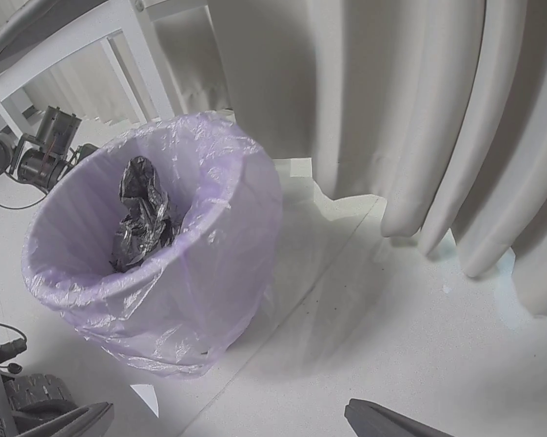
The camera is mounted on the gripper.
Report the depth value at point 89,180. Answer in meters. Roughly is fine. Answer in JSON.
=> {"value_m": 0.26}
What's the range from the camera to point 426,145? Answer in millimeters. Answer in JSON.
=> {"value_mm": 296}
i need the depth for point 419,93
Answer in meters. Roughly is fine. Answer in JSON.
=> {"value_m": 0.28}
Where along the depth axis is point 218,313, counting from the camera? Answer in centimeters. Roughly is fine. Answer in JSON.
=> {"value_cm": 17}
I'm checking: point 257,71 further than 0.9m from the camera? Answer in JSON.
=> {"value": false}
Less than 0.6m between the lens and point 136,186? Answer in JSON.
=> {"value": true}
